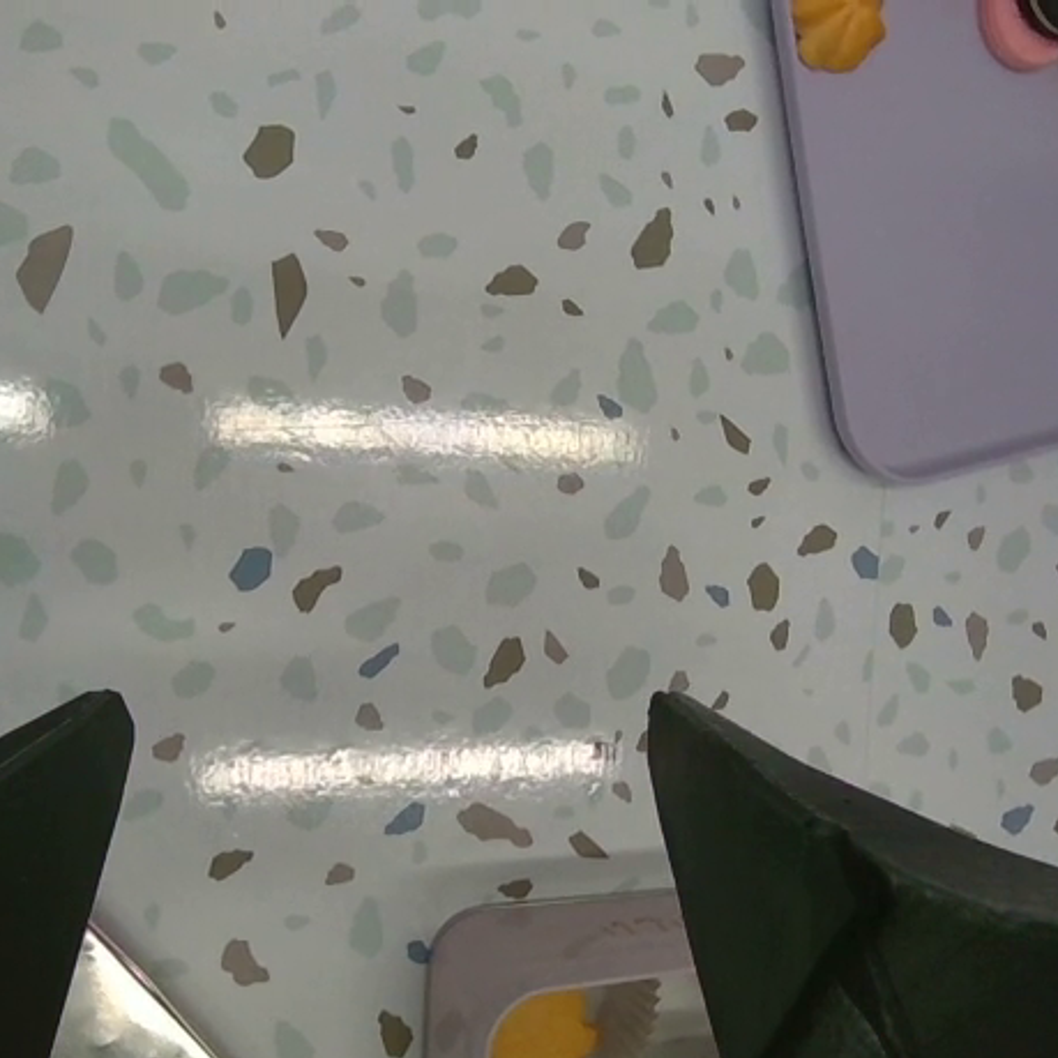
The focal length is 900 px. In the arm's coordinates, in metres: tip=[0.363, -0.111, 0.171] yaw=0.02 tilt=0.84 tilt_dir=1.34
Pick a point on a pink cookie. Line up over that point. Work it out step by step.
Pink cookie: pixel (1015, 44)
Where the gripper would land: (279, 618)
Offset right in the picture ~ 0.292 m
Offset up in the picture ~ 0.224 m
Picture right, in the arm's axes = (cos(yaw), sin(yaw)) = (cos(0.02), sin(0.02)) = (1.000, 0.020)
Picture up, in the arm's axes = (-sin(yaw), cos(yaw)) = (-0.020, 1.000)
Move = offset right * picture right + offset up * picture up = 0.292 * (1.000, 0.020) + 0.224 * (-0.020, 1.000) = (0.288, 0.230) m
Goal = tip + move = (0.363, -0.111) + (0.288, 0.230) = (0.651, 0.119) m
Length of the move = sqrt(0.288**2 + 0.230**2) = 0.369 m
Lined up before moving (within 0.02 m)? 0.369 >= 0.02, so no
